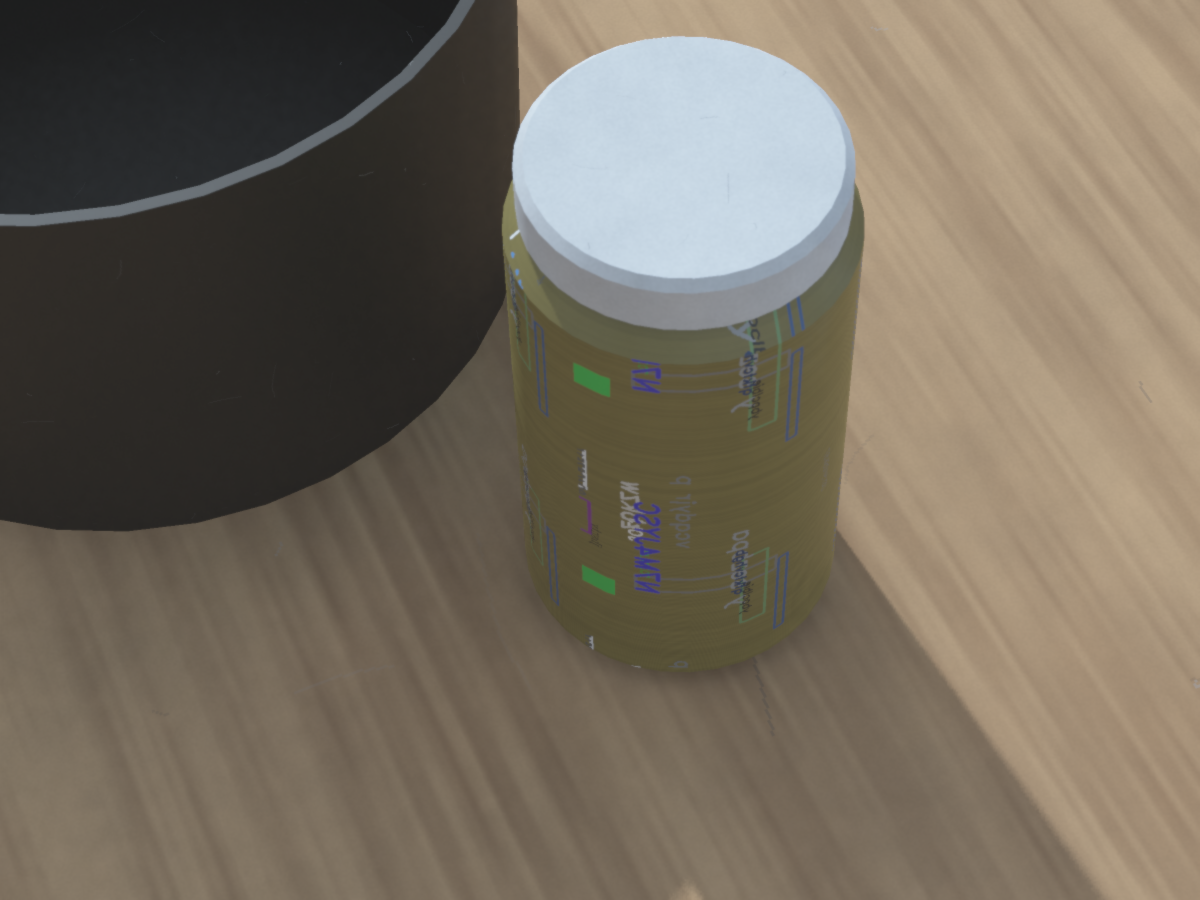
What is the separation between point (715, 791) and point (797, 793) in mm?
18

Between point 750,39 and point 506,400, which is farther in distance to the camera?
point 750,39

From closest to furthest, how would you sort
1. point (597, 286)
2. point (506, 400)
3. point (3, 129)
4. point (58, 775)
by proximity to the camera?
point (597, 286) < point (58, 775) < point (506, 400) < point (3, 129)

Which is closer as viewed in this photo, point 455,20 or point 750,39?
point 455,20

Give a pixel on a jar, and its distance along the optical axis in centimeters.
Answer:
[682, 346], 50.7 centimeters

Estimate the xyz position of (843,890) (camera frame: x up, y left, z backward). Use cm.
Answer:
(-9.5, -5.3, -57.5)

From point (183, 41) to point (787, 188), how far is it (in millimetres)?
268

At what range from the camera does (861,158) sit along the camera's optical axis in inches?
27.46

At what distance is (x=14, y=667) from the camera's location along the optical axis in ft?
2.005

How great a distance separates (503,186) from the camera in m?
0.641

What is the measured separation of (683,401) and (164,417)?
139 mm

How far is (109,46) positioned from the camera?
0.721 metres

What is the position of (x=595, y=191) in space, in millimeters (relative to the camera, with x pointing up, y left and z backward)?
(49, 1, -507)

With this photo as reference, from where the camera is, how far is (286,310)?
583mm

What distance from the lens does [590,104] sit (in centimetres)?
52.0

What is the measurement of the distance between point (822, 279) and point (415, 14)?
0.790 feet

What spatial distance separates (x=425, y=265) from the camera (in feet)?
2.002

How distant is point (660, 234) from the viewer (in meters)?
0.501
